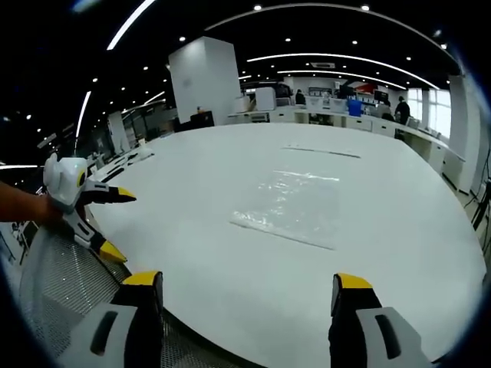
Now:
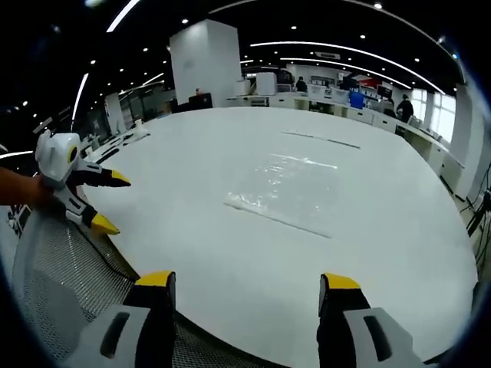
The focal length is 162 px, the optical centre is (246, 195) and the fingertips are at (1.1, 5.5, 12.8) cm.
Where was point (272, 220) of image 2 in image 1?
[277, 237]
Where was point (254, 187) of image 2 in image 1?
[258, 204]
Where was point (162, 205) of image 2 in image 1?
[168, 224]
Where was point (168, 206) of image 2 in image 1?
[174, 225]
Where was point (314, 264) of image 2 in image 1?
[319, 276]
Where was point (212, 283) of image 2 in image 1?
[217, 298]
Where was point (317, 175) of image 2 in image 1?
[319, 188]
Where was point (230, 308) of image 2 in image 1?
[236, 321]
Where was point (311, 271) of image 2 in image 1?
[316, 283]
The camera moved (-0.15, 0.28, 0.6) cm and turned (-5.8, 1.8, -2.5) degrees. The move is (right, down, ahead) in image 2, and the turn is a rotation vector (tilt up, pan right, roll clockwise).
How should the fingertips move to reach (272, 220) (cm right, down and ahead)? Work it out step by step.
Same point in image 1: (277, 237)
Lens distortion: small
With the camera's turn undone = (277, 237) rotated by (5.8, -1.8, 2.5) degrees = (270, 221)
Disparity in x = 270 - 272 = -2 px, too small to triangulate
Estimated depth: about 23.1 cm
Right of the camera = (x - centre x) * depth / focal length = (272 - 246) * 23.1 / 162 = 3.7 cm
Down from the camera = (y - centre y) * depth / focal length = (220 - 195) * 23.1 / 162 = 3.6 cm
From the fingertips = (right, down, depth) - fingertips = (3.7, 3.6, 23.1) - (1.1, 5.5, 12.8) = (2.6, -1.9, 10.3) cm
If I closed now, would that point be between the fingertips? no
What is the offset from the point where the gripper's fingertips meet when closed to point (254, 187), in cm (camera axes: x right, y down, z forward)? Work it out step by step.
Same point in image 1: (258, 204)
Lens distortion: small
With the camera's turn undone = (258, 204) rotated by (5.8, -1.8, 2.5) degrees = (253, 188)
Disparity in x = 253 - 254 = -1 px, too small to triangulate
Estimated depth: about 29.7 cm
Right of the camera = (x - centre x) * depth / focal length = (254 - 246) * 29.7 / 162 = 1.5 cm
Down from the camera = (y - centre y) * depth / focal length = (187 - 195) * 29.7 / 162 = -1.5 cm
From the fingertips = (right, down, depth) - fingertips = (1.5, -1.5, 29.7) - (1.1, 5.5, 12.8) = (0.4, -7.0, 16.9) cm
If I closed now, would that point be between the fingertips? no
